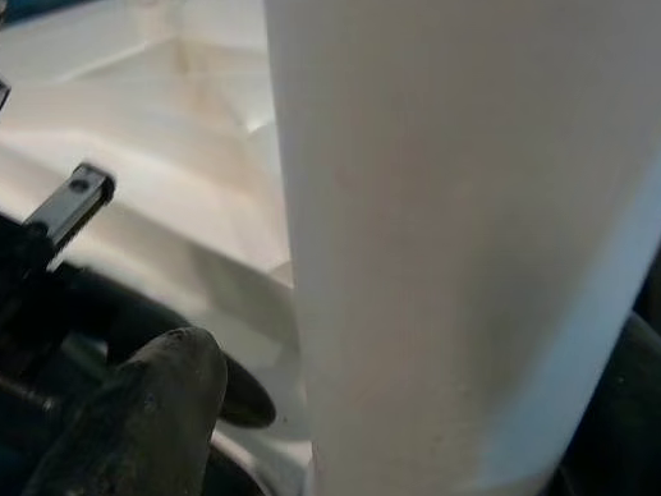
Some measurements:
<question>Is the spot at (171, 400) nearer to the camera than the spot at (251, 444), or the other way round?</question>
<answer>Pretty sure it's the spot at (171, 400).</answer>
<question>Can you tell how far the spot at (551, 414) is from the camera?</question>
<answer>It's roughly 57 mm from the lens.</answer>
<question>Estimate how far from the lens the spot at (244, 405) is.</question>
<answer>156 mm.</answer>
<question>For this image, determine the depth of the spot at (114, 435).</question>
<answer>60 mm or so.</answer>
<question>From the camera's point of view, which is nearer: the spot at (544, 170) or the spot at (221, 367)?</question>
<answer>Should be the spot at (544, 170).</answer>
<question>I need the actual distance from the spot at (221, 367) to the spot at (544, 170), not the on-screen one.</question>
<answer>Close to 66 mm.</answer>
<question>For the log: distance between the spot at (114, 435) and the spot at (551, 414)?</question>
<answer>Approximately 50 mm.</answer>
